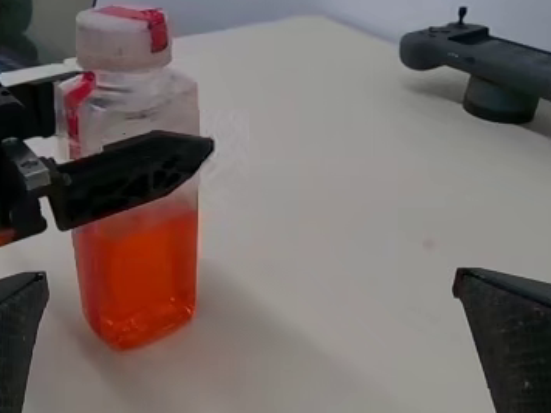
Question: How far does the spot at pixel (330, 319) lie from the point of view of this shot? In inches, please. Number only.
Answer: 13

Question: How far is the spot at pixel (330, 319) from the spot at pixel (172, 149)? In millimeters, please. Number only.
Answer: 141

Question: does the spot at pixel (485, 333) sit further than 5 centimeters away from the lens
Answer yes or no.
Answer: Yes.

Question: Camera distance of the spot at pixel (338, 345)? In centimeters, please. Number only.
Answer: 31

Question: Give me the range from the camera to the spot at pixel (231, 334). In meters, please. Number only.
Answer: 0.31

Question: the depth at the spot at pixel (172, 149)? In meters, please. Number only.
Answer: 0.24

